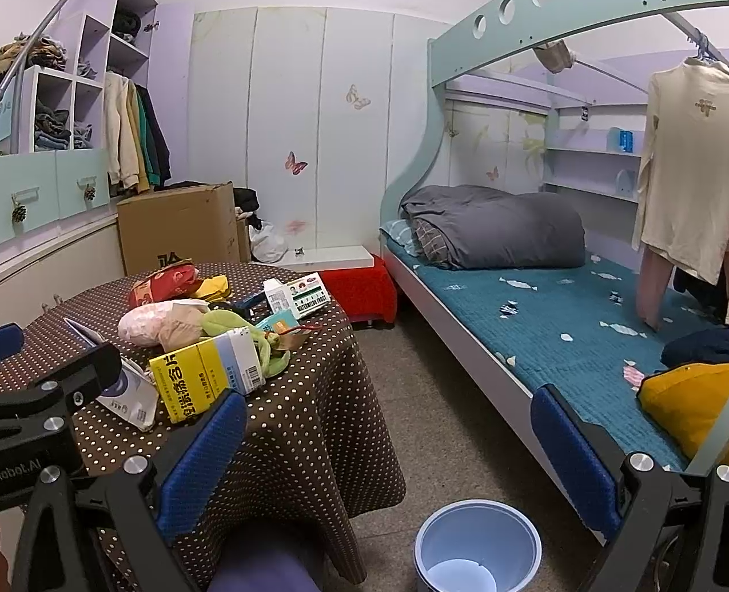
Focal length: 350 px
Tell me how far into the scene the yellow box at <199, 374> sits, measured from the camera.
25.8cm
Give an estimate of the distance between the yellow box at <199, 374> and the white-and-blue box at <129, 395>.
7.5cm
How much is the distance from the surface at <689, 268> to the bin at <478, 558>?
91.7cm
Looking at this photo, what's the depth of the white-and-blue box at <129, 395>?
24.7cm
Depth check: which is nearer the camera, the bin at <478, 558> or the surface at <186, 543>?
the surface at <186, 543>
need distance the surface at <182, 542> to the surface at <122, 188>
148.1cm
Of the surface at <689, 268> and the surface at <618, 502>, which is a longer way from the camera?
the surface at <689, 268>
